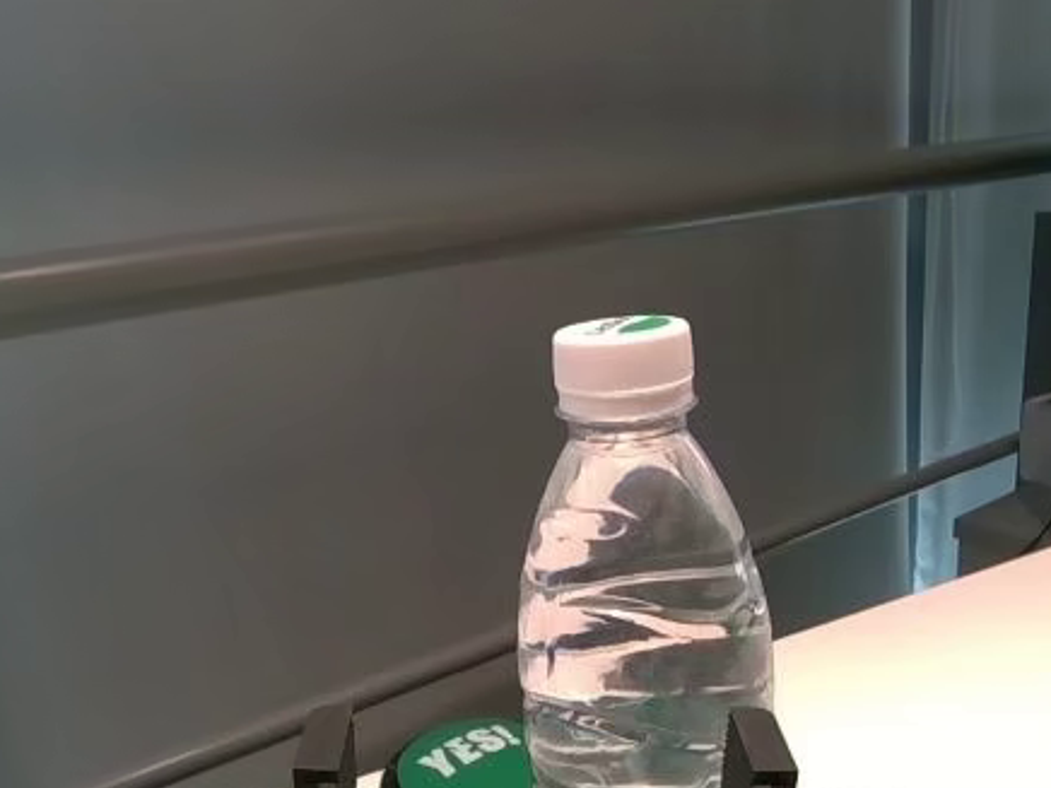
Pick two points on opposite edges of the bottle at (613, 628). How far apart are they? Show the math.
True size ≈ 6.0 cm
Edge pixels: (519, 629), (769, 627)
Size in the image = √((769 − 519)² + (629 − 627)²) = 250 px
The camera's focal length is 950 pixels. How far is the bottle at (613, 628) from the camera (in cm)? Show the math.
Depth = focal length × true size ÷ size in the image = 950 × 6.0 ÷ 250 = 22.8 cm
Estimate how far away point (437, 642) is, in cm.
101.4
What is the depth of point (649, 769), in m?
0.22
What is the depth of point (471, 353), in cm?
95.3
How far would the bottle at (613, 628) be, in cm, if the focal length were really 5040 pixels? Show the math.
Depth = focal length × true size ÷ size in the image = 5040 × 6.0 ÷ 250 = 121.0 cm
